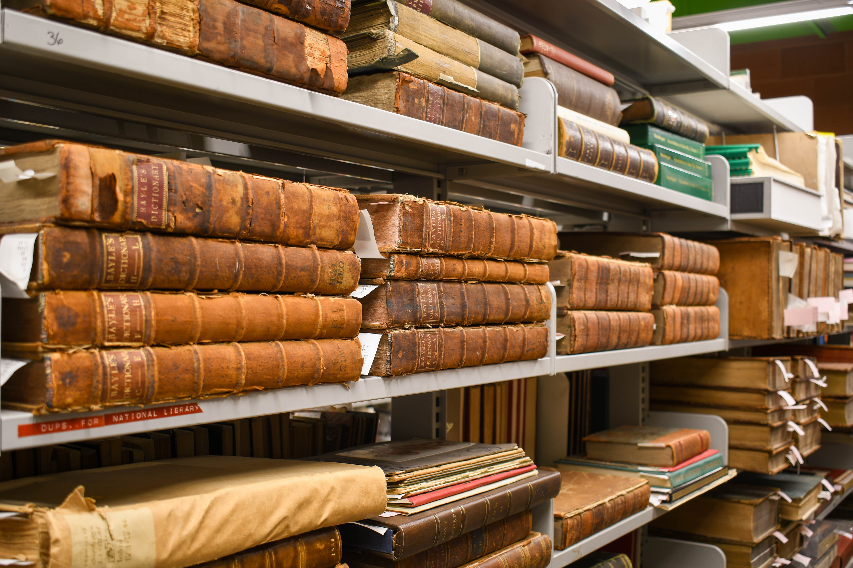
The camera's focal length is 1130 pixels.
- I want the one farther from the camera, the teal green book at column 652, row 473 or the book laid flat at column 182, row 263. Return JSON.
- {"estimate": "teal green book"}
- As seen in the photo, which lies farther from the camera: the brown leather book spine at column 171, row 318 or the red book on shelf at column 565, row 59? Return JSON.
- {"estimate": "red book on shelf"}
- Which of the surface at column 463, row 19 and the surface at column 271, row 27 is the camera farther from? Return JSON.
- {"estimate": "surface at column 463, row 19"}
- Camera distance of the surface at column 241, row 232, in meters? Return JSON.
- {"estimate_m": 1.25}
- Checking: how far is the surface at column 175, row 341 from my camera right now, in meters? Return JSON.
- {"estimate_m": 1.19}
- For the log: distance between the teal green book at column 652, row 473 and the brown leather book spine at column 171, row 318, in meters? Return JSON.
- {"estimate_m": 1.15}
